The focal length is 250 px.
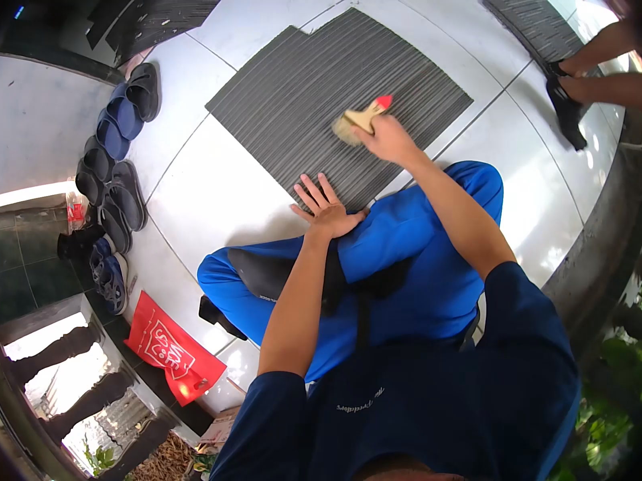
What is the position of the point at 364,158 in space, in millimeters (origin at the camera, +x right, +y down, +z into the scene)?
(96, -180, 516)

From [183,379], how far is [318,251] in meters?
0.741

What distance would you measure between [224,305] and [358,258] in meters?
0.302

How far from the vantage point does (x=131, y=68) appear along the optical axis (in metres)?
0.578

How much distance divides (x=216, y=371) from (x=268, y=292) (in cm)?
49.0

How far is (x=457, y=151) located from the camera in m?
0.484

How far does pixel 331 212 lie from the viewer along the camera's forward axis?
491 mm

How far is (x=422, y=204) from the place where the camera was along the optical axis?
0.414 meters

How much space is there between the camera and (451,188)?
1.167 ft

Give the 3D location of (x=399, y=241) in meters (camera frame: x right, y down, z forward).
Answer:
(0.138, 0.002, 0.419)

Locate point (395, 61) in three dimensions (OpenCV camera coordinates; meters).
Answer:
(0.183, -0.443, 0.469)

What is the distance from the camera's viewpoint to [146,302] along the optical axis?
700 mm

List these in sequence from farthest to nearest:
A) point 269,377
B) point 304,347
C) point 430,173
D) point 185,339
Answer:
point 185,339
point 430,173
point 304,347
point 269,377

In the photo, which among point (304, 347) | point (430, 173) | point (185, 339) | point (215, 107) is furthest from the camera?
point (185, 339)

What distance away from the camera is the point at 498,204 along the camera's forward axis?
0.376 meters

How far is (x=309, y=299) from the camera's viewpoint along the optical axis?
360 mm

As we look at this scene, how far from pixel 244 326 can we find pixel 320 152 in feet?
1.393

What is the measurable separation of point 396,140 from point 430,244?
0.651 ft

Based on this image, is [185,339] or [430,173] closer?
[430,173]

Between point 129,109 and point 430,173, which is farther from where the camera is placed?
point 129,109

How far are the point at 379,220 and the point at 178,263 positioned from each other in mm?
566

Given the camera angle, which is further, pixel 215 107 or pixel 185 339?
pixel 185 339

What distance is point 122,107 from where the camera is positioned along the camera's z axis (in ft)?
1.869
